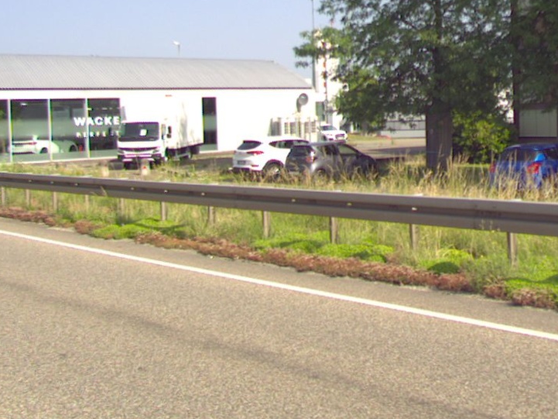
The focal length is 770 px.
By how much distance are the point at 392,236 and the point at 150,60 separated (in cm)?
4784

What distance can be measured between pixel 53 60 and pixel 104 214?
3892 cm

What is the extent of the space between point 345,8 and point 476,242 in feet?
74.2

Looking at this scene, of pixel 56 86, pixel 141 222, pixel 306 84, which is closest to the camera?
pixel 141 222

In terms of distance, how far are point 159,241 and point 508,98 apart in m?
15.5

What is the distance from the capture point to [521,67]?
75.2ft

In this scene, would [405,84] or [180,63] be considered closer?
[405,84]

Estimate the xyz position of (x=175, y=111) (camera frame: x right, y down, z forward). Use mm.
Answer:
(-4802, -4559, 37888)

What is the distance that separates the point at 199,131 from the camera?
43.2 m

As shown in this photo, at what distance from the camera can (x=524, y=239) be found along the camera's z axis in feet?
27.0

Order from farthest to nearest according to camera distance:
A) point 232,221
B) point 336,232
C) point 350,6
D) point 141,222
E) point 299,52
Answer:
1. point 350,6
2. point 299,52
3. point 141,222
4. point 232,221
5. point 336,232

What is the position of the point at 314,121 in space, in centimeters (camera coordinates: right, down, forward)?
(245, -572, 5248)

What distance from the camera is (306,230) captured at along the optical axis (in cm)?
1091

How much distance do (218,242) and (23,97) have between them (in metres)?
36.7

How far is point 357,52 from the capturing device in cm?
2919

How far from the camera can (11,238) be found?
1335cm

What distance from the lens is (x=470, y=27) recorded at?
83.0 feet

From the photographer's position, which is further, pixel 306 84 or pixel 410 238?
pixel 306 84

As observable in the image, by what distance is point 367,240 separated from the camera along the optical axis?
9705mm

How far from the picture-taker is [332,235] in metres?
9.49

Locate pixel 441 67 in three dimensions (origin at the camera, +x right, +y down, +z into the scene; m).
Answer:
(5.88, -4.97, 27.28)

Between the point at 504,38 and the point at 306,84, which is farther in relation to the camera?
the point at 306,84

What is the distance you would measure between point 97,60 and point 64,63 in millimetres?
3812
